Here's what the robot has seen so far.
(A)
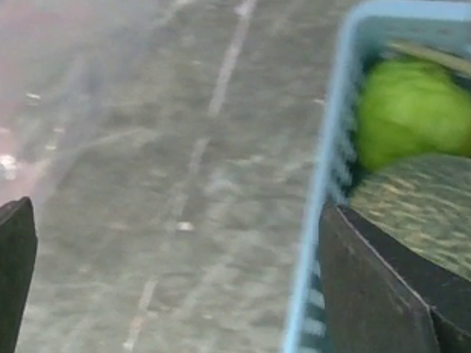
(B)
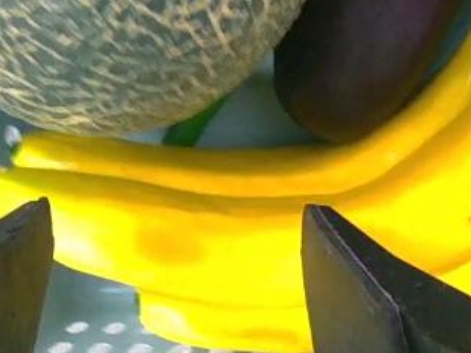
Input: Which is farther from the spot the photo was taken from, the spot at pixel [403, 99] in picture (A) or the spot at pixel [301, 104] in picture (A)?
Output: spot at pixel [301, 104] in picture (A)
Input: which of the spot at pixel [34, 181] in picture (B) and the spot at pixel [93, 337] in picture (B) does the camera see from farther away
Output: spot at pixel [93, 337] in picture (B)
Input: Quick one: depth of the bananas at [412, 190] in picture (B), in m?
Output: 0.182
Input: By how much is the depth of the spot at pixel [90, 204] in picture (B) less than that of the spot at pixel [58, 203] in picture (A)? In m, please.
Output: 0.282
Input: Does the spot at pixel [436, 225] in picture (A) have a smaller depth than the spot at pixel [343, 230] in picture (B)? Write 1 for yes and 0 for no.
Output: 0
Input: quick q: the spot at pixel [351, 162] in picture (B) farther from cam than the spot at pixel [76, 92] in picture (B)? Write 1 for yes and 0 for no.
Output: 1
